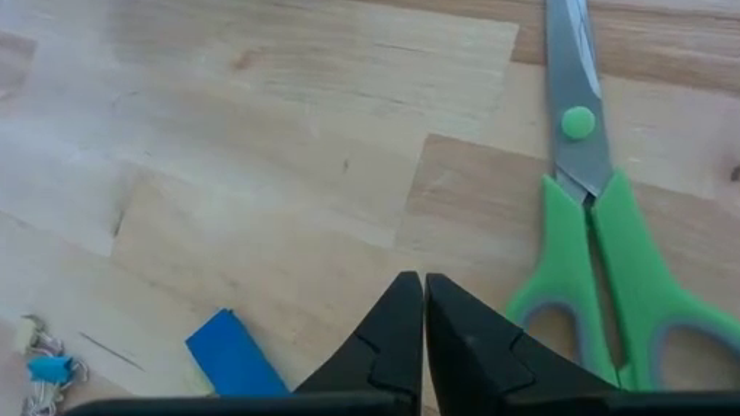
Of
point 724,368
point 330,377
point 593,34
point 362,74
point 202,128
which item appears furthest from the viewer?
point 202,128

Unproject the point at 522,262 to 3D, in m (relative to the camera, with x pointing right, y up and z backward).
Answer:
(0.049, -0.017, -0.150)

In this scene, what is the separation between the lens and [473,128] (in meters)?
0.161

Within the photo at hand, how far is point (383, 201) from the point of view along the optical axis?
0.169 m

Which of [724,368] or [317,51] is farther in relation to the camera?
[317,51]

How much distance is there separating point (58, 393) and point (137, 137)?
118 millimetres

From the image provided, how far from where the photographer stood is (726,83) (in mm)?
135

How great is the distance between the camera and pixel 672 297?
126 millimetres

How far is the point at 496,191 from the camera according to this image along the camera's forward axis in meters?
0.156

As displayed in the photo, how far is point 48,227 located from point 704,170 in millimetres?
267

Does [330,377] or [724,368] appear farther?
[724,368]

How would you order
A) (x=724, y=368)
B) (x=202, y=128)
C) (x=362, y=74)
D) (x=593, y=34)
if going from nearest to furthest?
(x=724, y=368) < (x=593, y=34) < (x=362, y=74) < (x=202, y=128)

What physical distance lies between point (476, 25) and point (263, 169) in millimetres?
96

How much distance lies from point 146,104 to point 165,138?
0.021 meters

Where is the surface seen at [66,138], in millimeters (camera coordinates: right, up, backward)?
(-145, 33, -230)

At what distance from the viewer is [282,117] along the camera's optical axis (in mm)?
189

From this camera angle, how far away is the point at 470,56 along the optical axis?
164 millimetres

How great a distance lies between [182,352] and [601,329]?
0.509 feet

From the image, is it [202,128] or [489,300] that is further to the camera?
[202,128]

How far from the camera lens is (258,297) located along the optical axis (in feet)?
0.598

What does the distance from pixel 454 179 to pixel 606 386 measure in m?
0.106

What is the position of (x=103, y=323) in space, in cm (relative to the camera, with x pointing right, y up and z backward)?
(-11.5, -5.0, -20.7)

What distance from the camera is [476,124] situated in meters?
0.161
